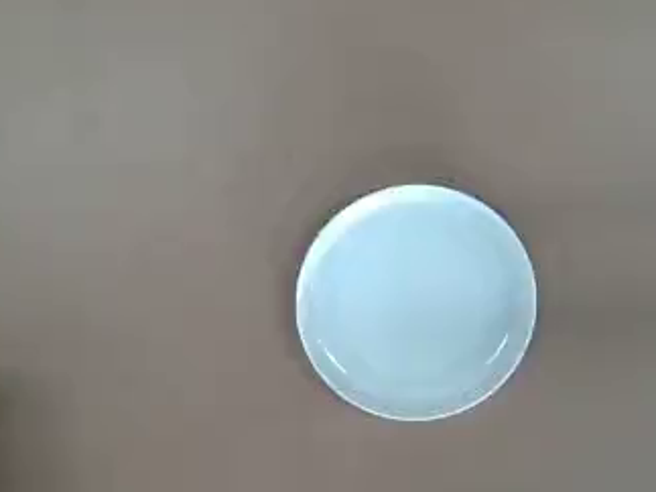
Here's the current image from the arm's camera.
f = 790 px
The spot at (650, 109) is 0 mm above the table.
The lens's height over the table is 616 mm.
